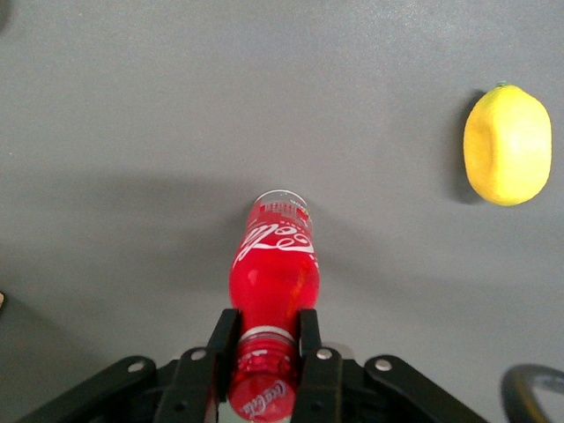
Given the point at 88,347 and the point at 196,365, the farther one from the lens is the point at 88,347.
